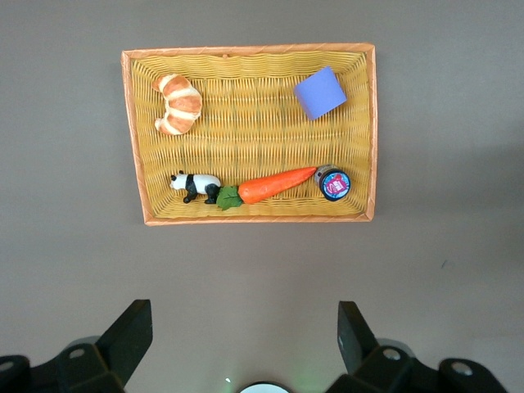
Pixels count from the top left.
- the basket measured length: 0.398 m
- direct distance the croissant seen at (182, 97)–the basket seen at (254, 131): 0.134 m
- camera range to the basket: 0.568 m
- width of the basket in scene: 0.278 m
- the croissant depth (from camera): 0.511 m
